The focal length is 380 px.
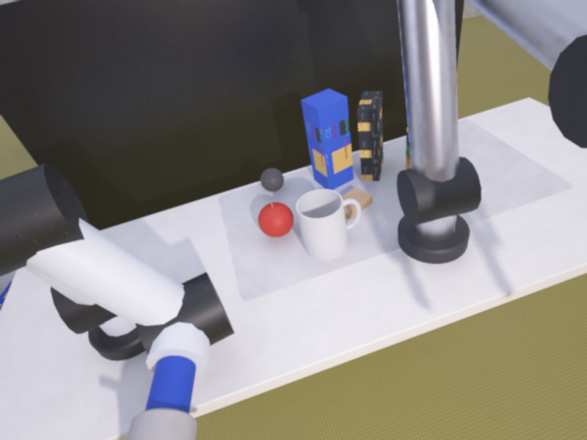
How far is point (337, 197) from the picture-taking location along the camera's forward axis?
0.702 meters

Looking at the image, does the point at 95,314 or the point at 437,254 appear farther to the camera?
the point at 437,254

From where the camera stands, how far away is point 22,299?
0.786 meters

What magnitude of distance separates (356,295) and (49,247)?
1.495 ft

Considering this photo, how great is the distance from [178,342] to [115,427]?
0.203 meters

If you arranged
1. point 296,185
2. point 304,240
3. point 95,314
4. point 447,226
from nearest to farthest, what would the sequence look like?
point 95,314 → point 447,226 → point 304,240 → point 296,185

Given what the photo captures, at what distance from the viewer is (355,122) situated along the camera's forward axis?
133.7 centimetres

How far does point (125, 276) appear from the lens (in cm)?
46.3

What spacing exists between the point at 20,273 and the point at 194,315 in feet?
1.962

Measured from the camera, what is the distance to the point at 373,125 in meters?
0.784

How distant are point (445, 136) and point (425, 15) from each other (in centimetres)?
16.6

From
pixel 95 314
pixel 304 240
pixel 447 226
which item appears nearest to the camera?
pixel 95 314

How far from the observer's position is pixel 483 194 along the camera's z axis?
78.1 cm

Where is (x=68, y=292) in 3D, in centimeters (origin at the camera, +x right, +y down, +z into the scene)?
(-31.1, 10.1, 51.9)

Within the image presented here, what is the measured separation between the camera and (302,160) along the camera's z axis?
1.374m

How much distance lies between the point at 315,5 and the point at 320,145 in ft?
1.718

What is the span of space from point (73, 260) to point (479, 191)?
576 mm

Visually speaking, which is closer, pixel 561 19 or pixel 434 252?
pixel 561 19

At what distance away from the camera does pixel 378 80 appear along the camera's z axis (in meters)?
1.265

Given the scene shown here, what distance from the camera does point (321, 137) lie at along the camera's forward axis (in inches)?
30.87

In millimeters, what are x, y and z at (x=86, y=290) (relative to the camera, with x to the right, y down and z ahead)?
(-248, 85, 450)

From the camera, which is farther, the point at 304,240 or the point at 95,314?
the point at 304,240

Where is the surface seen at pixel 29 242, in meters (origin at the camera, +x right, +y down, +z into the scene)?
(-0.282, 0.024, 0.402)
